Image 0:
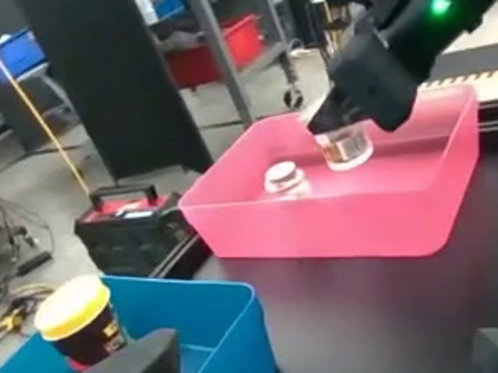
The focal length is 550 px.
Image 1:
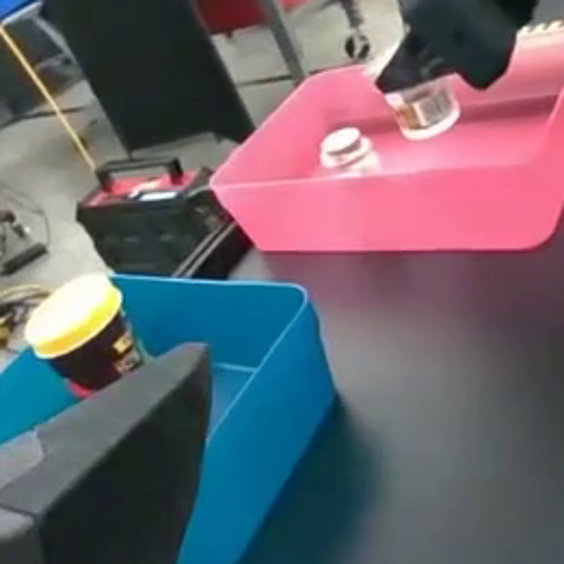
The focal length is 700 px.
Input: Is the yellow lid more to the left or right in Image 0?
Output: left
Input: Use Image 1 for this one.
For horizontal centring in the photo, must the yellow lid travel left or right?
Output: right
